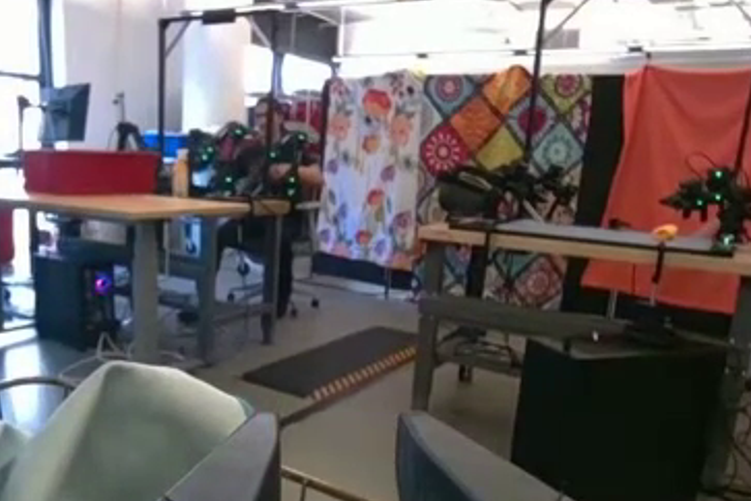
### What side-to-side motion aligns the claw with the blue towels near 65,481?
10.3 centimeters left

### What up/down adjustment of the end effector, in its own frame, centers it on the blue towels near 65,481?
9.3 centimeters down

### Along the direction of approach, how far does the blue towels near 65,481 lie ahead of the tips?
13.6 centimeters

